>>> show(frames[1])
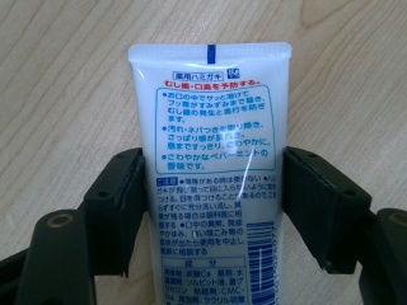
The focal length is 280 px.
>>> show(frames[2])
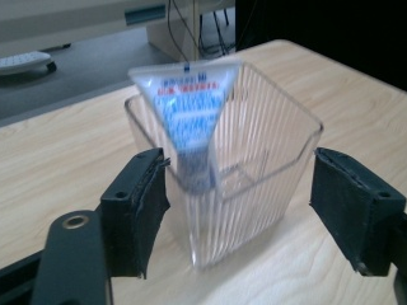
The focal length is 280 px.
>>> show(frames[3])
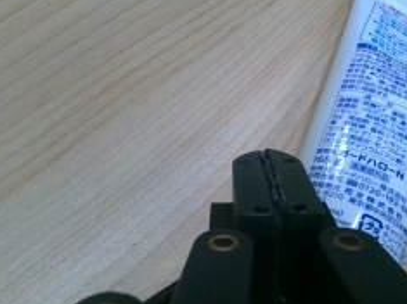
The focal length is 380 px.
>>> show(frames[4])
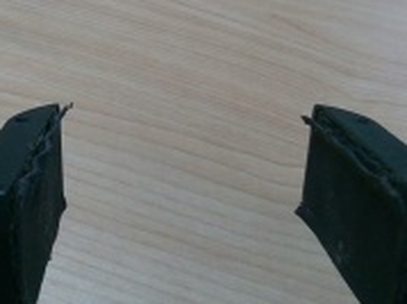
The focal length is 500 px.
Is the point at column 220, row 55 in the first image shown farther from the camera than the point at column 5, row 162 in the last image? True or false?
true
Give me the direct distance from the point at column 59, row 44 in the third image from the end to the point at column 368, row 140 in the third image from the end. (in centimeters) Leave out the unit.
124.6
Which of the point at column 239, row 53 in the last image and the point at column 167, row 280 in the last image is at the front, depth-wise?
point at column 167, row 280 in the last image
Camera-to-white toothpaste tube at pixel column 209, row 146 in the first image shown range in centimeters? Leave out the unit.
9.5
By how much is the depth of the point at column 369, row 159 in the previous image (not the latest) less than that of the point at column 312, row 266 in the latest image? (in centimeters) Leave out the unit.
6.6
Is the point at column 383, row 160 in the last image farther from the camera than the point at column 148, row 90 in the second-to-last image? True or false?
false
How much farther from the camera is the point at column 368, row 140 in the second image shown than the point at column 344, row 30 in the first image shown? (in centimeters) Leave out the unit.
21.9
